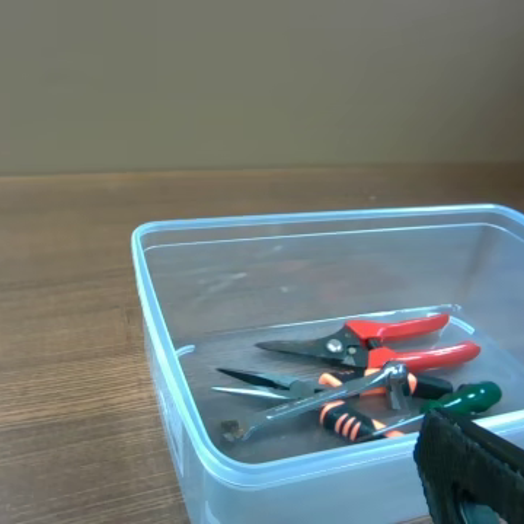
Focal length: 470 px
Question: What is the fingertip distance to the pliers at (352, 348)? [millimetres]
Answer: 289

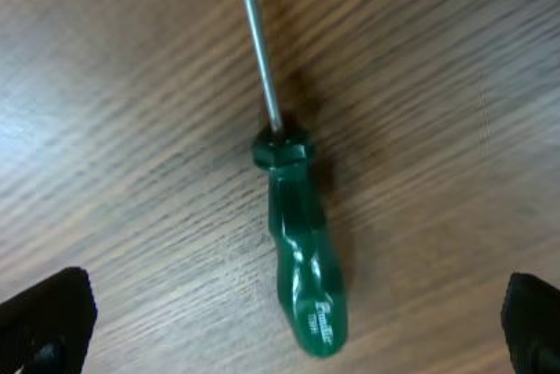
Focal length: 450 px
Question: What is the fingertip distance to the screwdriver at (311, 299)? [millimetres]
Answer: 28

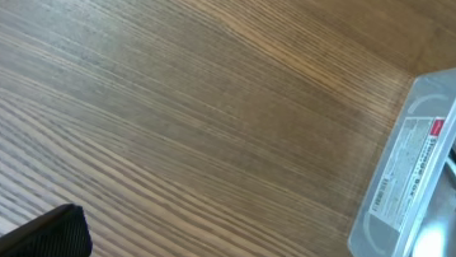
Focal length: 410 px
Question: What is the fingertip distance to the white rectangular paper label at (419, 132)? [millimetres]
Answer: 227

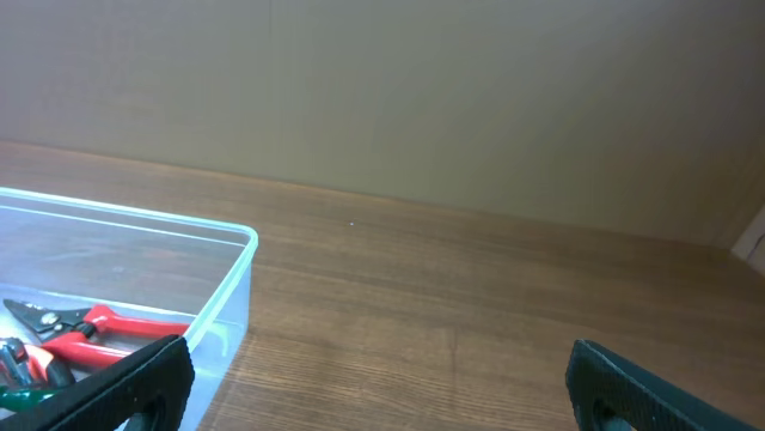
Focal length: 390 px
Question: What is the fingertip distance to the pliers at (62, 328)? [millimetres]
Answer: 333

